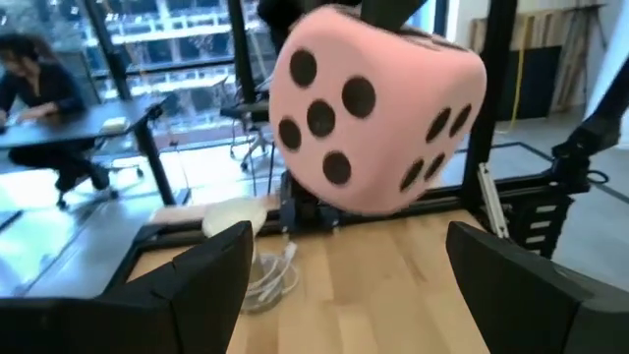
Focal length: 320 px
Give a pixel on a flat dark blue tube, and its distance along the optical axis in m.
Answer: not visible
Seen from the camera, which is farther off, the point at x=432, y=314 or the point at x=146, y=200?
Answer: the point at x=146, y=200
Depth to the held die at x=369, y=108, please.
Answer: 0.15 m
